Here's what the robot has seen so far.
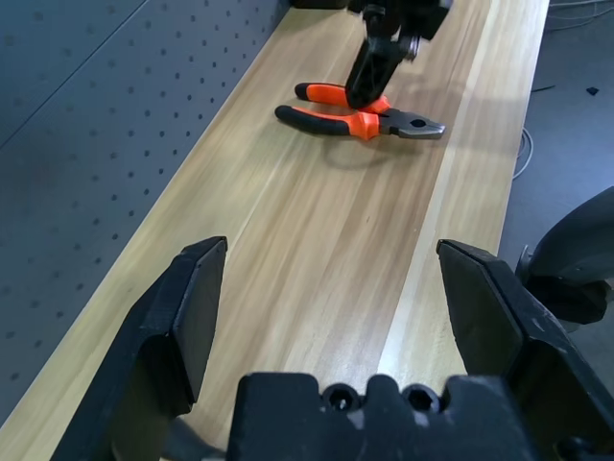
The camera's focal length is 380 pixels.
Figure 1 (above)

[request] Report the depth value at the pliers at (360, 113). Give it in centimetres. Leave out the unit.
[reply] 33.1
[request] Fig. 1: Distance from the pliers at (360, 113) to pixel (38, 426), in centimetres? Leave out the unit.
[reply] 34.2
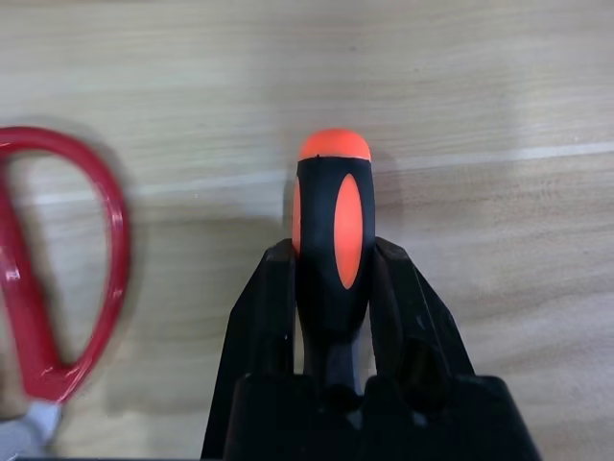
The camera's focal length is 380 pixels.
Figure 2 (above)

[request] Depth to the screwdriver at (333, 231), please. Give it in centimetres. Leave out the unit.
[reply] 10.5
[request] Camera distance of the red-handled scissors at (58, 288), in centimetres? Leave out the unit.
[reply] 12.2
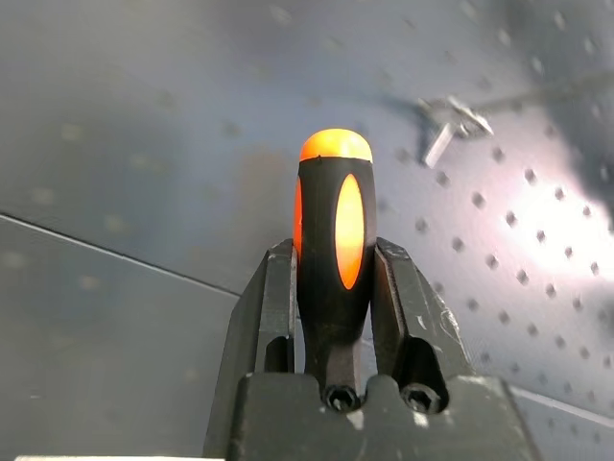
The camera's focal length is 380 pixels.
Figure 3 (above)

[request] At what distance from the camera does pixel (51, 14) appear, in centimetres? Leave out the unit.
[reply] 12.9
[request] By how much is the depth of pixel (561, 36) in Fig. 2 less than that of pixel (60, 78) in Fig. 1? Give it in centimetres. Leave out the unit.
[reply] 10.4
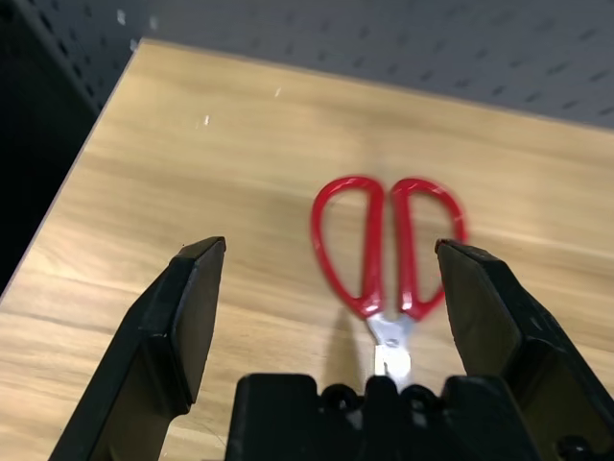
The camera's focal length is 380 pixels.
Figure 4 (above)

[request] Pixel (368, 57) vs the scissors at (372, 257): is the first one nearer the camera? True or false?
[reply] False.
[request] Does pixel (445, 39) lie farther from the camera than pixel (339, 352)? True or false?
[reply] True.
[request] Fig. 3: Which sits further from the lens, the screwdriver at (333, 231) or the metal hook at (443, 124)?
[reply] metal hook
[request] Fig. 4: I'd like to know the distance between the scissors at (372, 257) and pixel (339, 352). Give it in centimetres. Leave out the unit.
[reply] 5.4
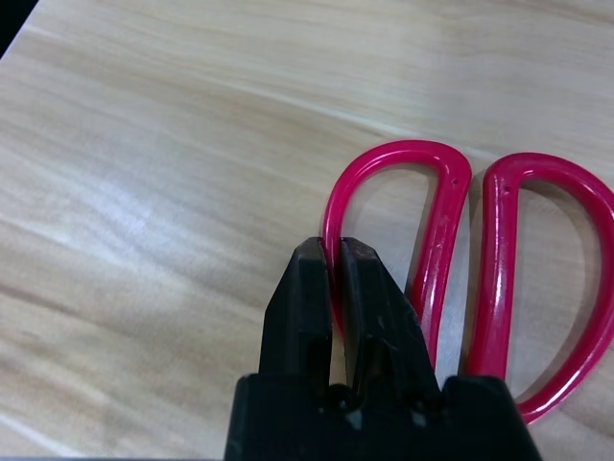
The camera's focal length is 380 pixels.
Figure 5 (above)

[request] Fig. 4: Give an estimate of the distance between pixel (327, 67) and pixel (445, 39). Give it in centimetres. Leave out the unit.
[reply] 7.6
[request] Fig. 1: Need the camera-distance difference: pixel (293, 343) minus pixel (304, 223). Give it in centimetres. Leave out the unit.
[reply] -5.0
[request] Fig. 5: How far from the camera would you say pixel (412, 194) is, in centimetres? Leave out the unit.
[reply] 12.4
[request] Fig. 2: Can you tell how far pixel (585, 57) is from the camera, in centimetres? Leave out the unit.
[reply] 14.8
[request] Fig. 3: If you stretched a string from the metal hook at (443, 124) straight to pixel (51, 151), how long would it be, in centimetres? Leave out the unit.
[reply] 16.7
